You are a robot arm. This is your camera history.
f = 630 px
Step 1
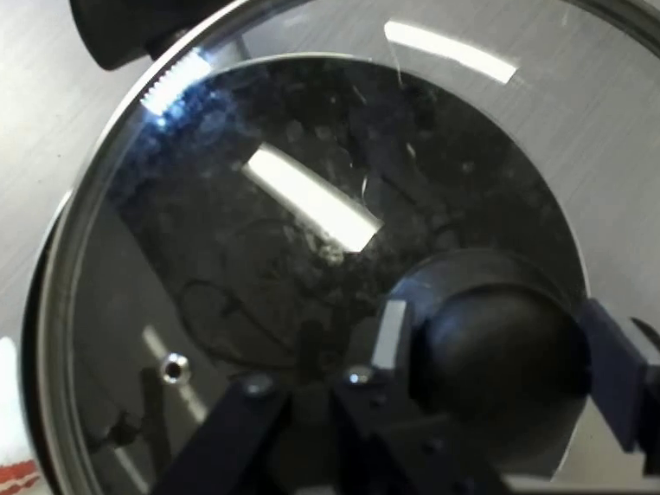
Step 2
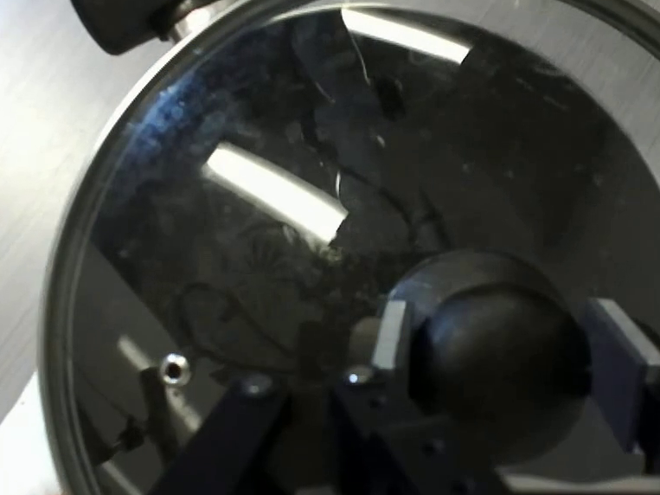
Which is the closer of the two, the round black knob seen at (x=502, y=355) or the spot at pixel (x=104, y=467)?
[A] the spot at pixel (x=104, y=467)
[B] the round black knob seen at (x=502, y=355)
B
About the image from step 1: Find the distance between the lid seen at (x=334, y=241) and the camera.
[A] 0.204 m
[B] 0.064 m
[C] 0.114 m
A
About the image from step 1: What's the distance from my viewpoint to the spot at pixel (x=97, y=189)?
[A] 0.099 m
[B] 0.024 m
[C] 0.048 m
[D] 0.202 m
D
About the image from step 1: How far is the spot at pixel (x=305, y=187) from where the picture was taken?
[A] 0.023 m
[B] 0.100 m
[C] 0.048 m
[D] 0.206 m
D
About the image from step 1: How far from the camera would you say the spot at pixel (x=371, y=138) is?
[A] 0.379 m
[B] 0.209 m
B
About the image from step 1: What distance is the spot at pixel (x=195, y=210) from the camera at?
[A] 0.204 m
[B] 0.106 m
A
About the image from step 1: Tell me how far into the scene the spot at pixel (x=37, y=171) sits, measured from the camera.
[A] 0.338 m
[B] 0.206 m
A
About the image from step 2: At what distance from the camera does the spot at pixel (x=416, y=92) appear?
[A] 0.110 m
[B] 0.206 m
B
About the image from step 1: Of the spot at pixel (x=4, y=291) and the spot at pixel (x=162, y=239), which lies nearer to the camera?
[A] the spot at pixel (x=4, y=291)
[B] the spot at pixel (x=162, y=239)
B
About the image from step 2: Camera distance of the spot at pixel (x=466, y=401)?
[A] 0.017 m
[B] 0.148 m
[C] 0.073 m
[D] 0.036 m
B
